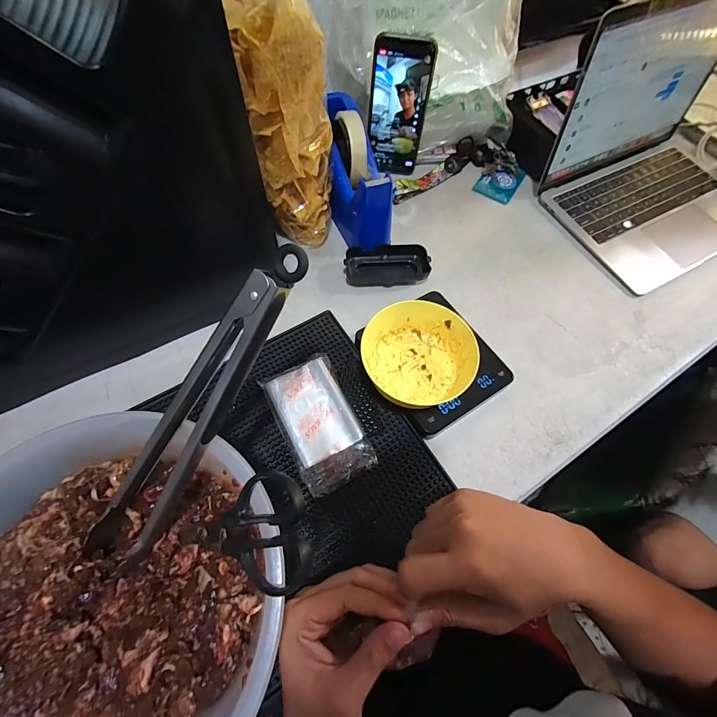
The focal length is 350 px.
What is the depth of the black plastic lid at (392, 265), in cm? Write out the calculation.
Endpoints: (344, 270), (430, 265)
True size ≈ 11.7 cm
Size in the image = √((430 − 344)² + (270 − 265)²) = 86 px
Depth = focal length × true size / size in the image = 350 × 11.7 / 86 = 47.6 cm
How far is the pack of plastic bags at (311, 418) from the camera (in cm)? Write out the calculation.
Endpoints: (290, 369), (345, 483)
True size ≈ 13.5 cm
Size in the image = √((345 − 290)² + (483 − 369)²) = 127 px
Depth = focal length × true size / size in the image = 350 × 13.5 / 127 = 37.2 cm
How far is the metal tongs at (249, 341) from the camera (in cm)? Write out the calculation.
Endpoints: (295, 245), (109, 547)
True size ≈ 25.1 cm
Size in the image = √((295 − 109)² + (547 − 245)²) = 355 px
Depth = focal length × true size / size in the image = 350 × 25.1 / 355 = 24.7 cm
